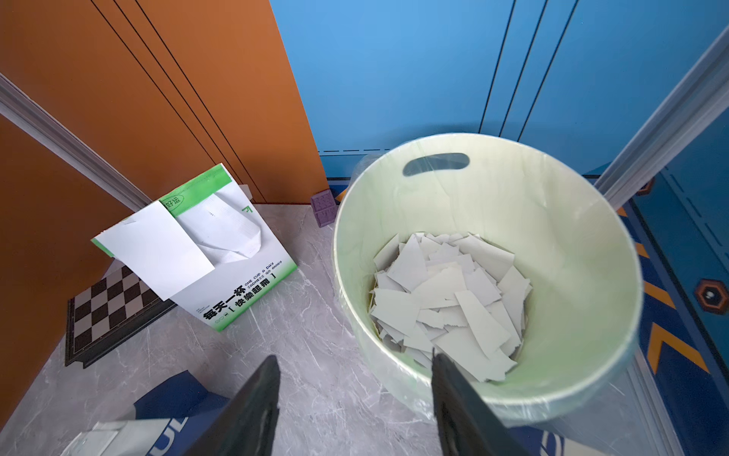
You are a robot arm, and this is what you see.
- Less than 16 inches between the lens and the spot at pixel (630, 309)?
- Yep.
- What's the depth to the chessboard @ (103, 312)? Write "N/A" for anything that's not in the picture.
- 22.0 inches.
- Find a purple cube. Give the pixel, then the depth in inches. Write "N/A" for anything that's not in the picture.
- (323, 207), 23.8 inches
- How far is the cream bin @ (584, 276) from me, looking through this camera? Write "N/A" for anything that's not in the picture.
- 10.1 inches.
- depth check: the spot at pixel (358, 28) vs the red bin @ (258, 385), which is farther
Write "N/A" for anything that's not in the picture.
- N/A
